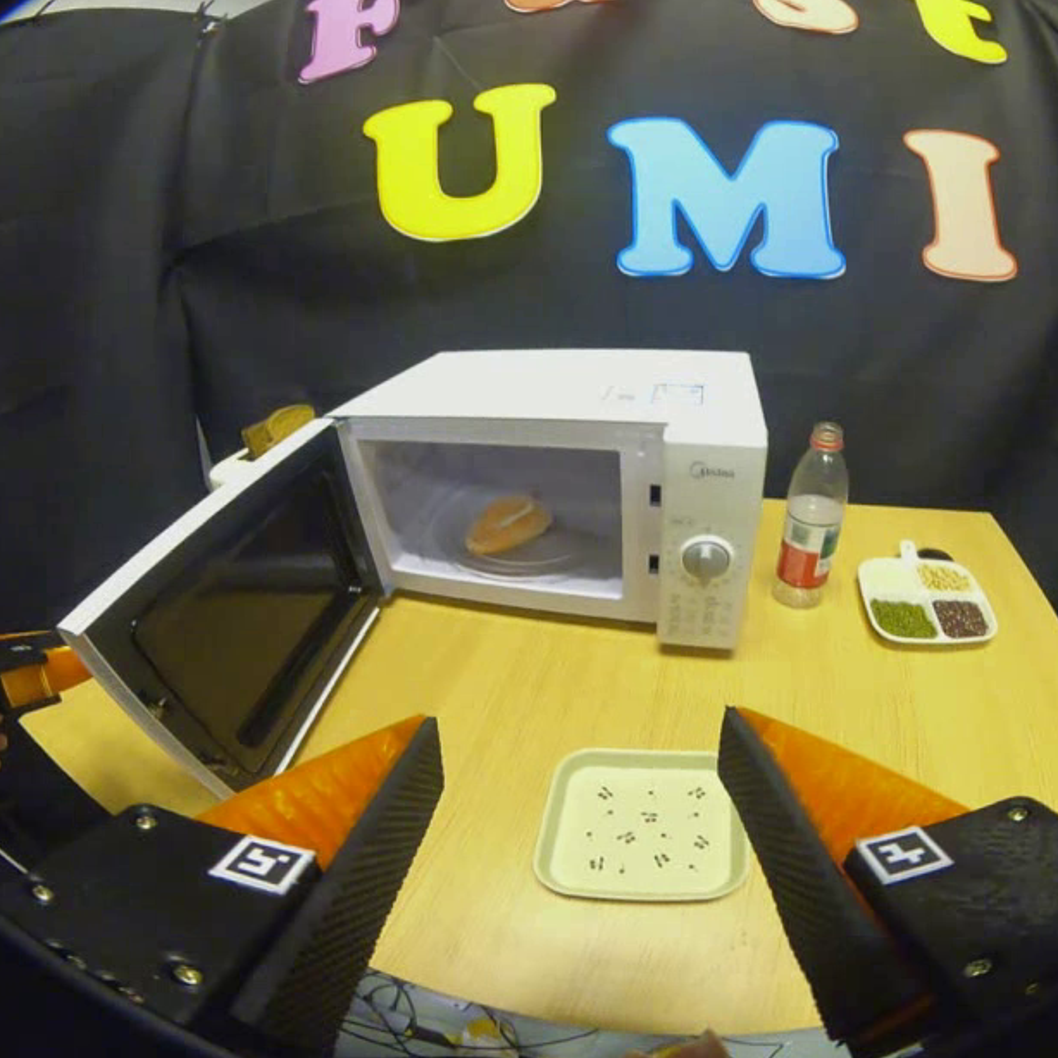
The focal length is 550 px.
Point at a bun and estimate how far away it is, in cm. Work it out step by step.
Position in the image: (512, 522)
Edges: (465, 544), (544, 505)
Size in the image = √((544 - 465)² + (544 - 505)²) = 88 px
Real size ≈ 10.2 cm
Depth = focal length × real size / size in the image = 550 × 10.2 / 88 = 63.8 cm
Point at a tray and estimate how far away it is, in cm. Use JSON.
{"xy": [888, 574], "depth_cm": 56.4}
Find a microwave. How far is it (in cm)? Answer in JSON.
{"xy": [612, 436], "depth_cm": 45.0}
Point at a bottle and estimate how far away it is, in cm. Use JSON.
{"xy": [819, 476], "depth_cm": 49.3}
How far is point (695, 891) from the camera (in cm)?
28.0
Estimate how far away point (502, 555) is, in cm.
60.7
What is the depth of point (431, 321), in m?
0.833
